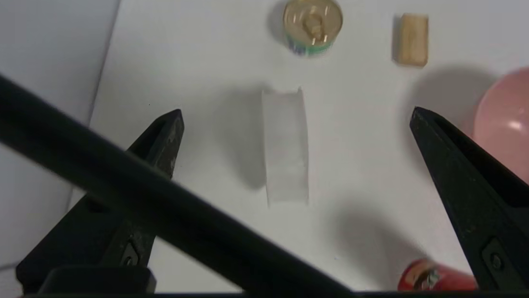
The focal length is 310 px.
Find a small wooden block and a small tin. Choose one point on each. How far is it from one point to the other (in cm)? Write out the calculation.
Small wooden block: pixel (413, 48), depth ≈ 35.4 cm
Small tin: pixel (312, 12), depth ≈ 34.4 cm
Gap across the image ≈ 12.3 cm
Depth gap = 35.4 − 34.4 = 1.0 cm
Straight-line distance = √(gap across the image² + depth gap²) = √(12.3² + 1.0²) = 12.3 cm
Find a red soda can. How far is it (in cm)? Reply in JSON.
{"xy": [428, 275], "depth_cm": 26.2}
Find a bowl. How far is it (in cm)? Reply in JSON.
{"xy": [526, 129], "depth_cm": 33.2}
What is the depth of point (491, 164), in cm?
8.8
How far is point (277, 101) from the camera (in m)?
0.267
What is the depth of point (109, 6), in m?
0.375
